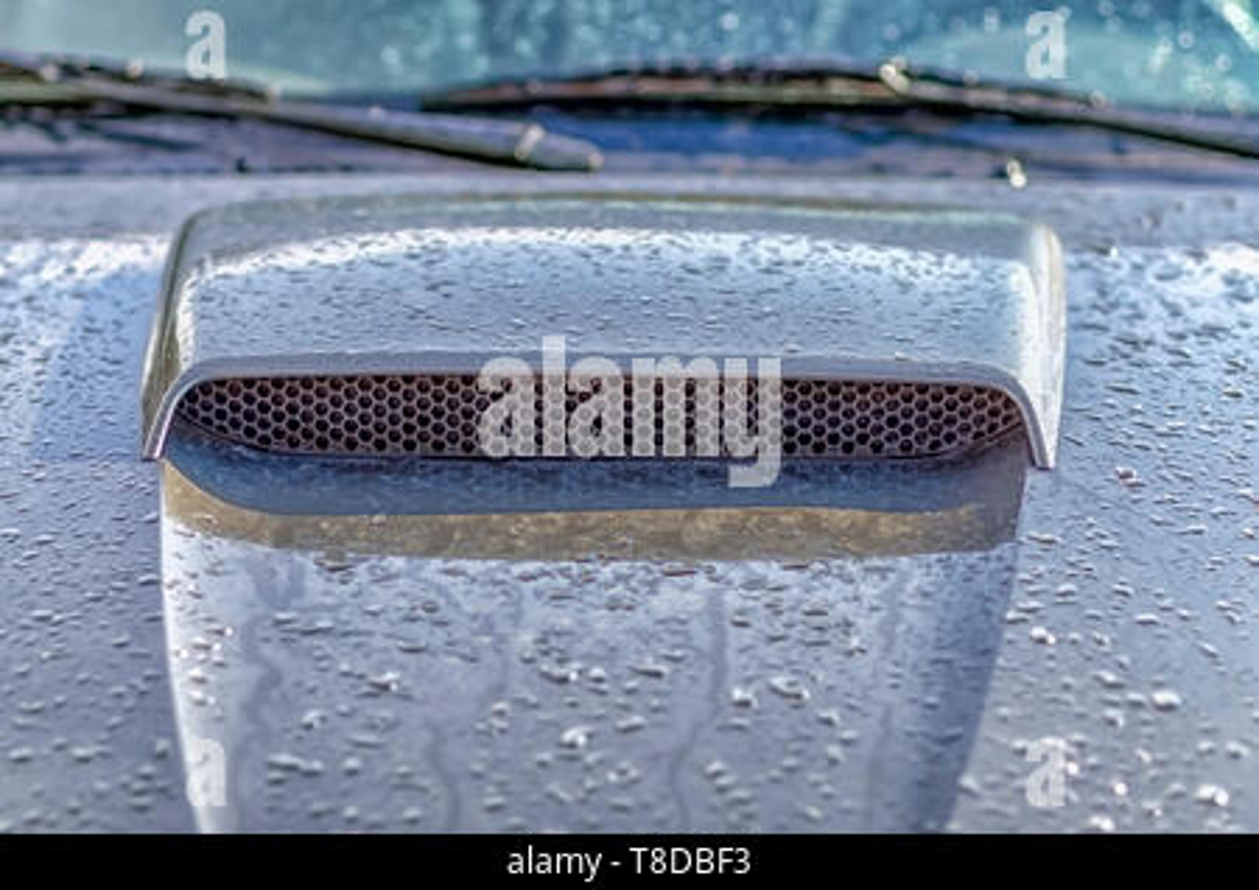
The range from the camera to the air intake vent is 192 cm.
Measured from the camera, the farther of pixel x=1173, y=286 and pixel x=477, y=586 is pixel x=1173, y=286.
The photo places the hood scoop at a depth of 192 cm.
